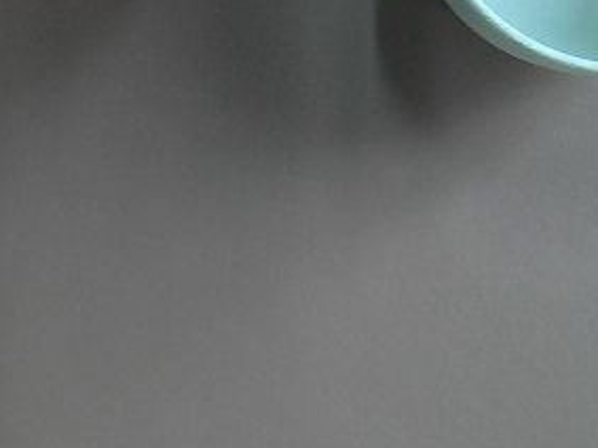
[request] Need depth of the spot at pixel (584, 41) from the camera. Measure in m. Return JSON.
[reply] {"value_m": 0.358}
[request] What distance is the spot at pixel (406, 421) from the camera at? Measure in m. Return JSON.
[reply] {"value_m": 0.353}
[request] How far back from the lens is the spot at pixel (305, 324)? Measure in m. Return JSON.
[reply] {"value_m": 0.349}
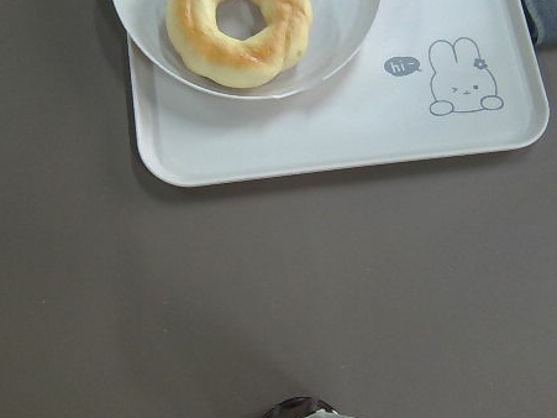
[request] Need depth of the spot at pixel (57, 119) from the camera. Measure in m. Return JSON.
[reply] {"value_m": 0.402}
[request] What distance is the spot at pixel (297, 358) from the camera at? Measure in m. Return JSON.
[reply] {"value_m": 0.380}
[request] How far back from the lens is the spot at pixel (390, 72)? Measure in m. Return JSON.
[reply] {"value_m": 0.438}
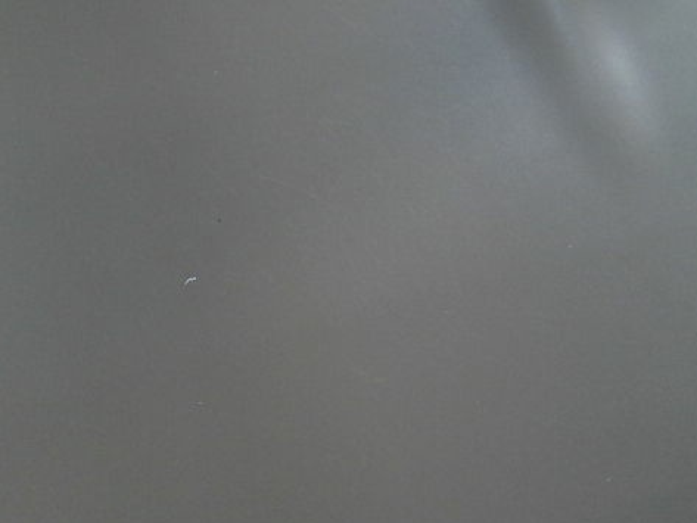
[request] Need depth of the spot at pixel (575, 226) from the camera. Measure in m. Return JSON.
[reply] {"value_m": 0.468}
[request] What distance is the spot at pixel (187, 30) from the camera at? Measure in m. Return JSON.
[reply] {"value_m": 0.493}
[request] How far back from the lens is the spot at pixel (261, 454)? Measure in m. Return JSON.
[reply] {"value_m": 0.399}
